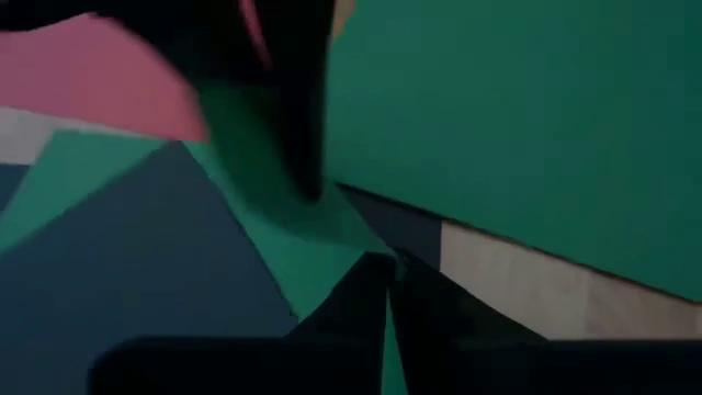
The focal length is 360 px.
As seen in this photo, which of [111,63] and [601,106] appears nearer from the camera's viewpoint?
[601,106]

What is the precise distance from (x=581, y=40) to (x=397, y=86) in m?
0.131

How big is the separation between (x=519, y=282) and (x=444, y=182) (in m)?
0.066

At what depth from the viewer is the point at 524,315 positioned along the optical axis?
0.555ft

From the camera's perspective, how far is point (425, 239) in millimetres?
191

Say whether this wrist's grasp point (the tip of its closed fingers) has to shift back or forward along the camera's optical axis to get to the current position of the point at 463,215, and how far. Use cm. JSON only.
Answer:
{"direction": "forward", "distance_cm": 8.4}

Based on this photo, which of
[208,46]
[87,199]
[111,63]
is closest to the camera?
[208,46]

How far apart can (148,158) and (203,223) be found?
6.9 cm

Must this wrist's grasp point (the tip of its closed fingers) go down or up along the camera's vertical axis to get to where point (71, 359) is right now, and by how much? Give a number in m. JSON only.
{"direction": "down", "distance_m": 0.063}

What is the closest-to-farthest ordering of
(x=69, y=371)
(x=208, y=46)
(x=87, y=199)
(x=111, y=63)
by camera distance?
1. (x=208, y=46)
2. (x=69, y=371)
3. (x=87, y=199)
4. (x=111, y=63)

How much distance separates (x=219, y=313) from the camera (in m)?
0.187

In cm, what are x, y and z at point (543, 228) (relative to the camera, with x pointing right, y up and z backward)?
(10.0, -1.5, -18.6)

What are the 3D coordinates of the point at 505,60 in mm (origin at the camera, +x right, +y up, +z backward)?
(104, 96, -241)

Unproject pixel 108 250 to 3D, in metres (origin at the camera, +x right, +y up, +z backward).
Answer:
(-0.147, -0.030, -0.210)

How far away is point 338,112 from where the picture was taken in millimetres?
236

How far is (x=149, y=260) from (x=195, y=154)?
7.4 centimetres

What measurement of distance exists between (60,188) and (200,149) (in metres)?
0.097

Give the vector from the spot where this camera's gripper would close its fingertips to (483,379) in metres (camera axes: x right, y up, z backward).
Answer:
(0.007, -0.005, 0.062)

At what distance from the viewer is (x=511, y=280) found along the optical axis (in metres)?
0.177

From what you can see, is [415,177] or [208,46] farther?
[415,177]

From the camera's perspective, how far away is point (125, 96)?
0.267 meters

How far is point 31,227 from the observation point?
223mm

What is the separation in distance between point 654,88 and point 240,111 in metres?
0.250

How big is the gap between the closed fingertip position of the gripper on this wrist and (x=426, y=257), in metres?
0.083

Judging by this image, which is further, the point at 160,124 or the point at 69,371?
the point at 160,124

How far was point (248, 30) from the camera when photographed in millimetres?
114

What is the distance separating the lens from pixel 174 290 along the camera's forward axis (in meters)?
0.195
